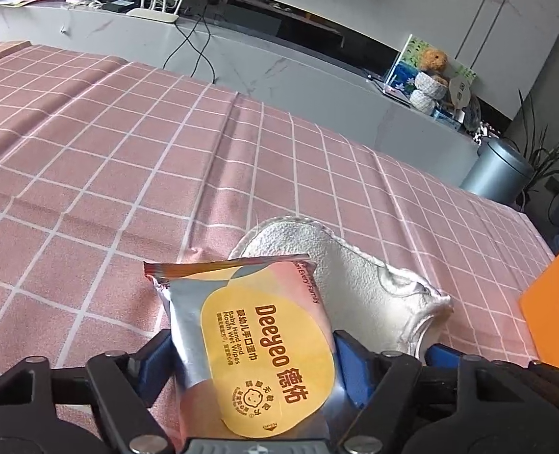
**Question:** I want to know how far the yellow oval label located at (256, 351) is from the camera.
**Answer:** Around 0.126 m.

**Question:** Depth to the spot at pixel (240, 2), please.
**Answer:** Maybe 1.348 m.

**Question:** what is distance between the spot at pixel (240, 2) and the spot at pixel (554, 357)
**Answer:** It's about 1.589 m.

